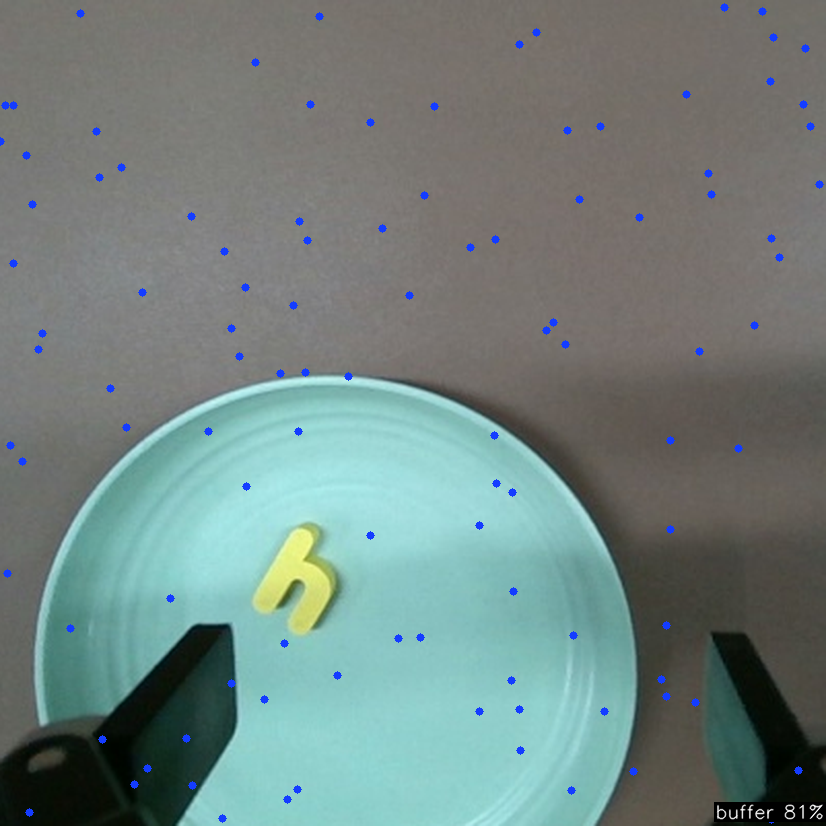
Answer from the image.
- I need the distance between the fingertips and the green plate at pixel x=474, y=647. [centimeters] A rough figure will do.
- ~13 centimetres
